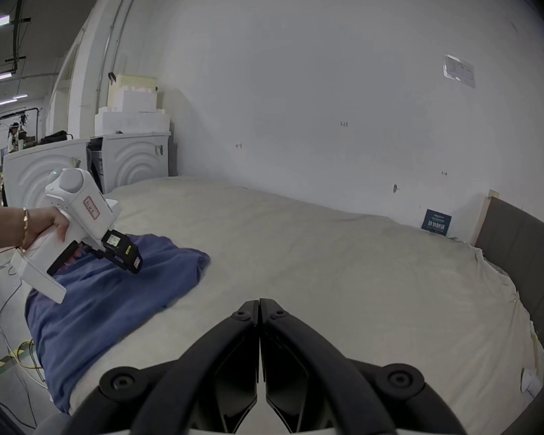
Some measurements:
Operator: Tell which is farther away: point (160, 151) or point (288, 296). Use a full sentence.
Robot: Of point (160, 151) and point (288, 296), the one farther from the camera is point (160, 151).
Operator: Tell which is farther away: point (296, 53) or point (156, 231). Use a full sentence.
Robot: Of point (296, 53) and point (156, 231), the one farther from the camera is point (296, 53).
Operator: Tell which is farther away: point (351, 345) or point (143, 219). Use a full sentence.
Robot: Of point (351, 345) and point (143, 219), the one farther from the camera is point (143, 219).
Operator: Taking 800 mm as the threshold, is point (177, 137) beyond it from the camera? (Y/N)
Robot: Y
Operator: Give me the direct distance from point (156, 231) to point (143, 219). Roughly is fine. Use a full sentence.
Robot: The 3D distance between point (156, 231) and point (143, 219) comes to 124 mm.
